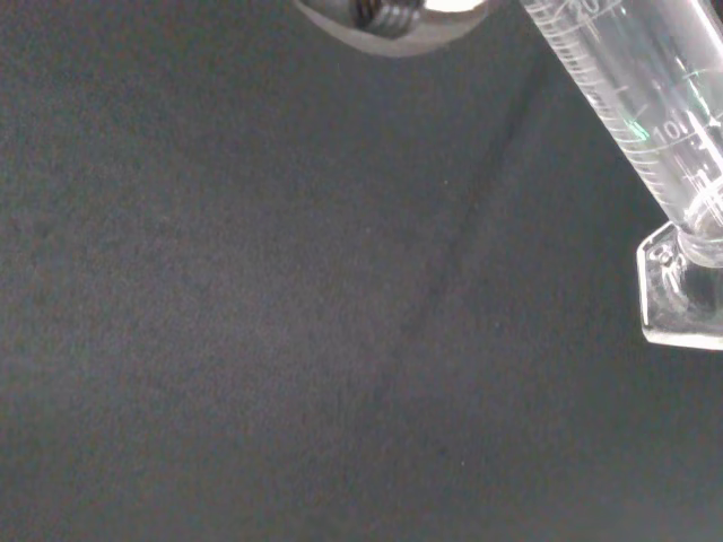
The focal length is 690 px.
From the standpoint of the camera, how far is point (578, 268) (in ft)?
1.082

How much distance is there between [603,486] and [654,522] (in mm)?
47

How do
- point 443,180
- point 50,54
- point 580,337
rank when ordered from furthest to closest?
1. point 580,337
2. point 443,180
3. point 50,54

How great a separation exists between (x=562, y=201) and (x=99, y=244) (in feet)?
0.656

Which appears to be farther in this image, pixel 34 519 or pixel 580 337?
pixel 580 337

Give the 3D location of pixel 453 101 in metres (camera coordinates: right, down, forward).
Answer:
(0.037, -0.072, 0.289)

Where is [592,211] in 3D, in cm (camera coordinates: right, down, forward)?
(10.6, -2.8, 32.2)

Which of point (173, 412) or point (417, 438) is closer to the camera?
point (173, 412)

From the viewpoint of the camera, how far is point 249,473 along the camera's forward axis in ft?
1.055

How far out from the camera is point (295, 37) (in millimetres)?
266

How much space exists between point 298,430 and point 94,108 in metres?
0.164

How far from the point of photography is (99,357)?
0.287m

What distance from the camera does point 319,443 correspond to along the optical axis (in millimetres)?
326

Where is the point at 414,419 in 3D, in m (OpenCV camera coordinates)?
(0.024, 0.072, 0.335)

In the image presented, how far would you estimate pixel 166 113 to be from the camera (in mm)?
263

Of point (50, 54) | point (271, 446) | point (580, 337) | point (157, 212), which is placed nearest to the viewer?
point (50, 54)

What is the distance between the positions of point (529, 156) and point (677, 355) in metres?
0.142

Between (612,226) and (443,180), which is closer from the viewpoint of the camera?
(443,180)

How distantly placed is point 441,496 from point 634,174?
0.184 metres

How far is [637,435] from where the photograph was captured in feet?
1.223

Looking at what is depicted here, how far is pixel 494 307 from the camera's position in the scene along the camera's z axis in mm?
326

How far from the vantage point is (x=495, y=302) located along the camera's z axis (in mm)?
325

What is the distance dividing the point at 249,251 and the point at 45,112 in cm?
9.1
